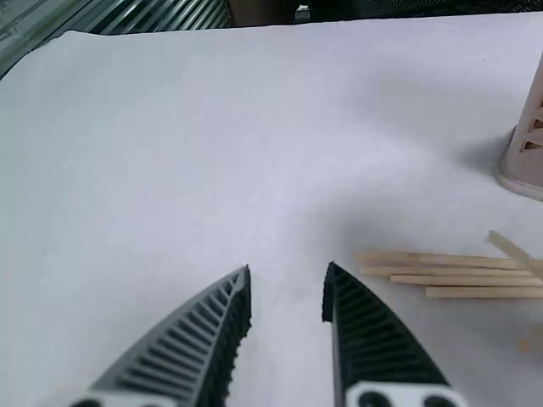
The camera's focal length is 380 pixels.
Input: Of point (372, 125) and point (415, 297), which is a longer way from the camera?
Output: Looking at point (372, 125) and point (415, 297), the one further back is point (372, 125).
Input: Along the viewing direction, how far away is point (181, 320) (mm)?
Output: Measured from the camera, point (181, 320) is 101 millimetres away.
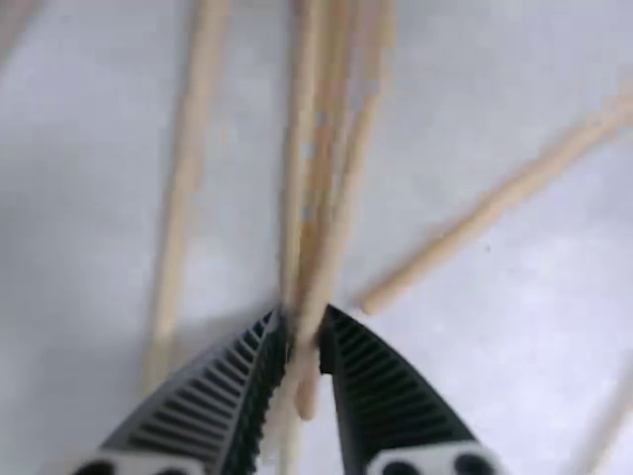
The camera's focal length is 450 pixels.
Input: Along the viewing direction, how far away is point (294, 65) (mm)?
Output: Measured from the camera, point (294, 65) is 94 millimetres away.
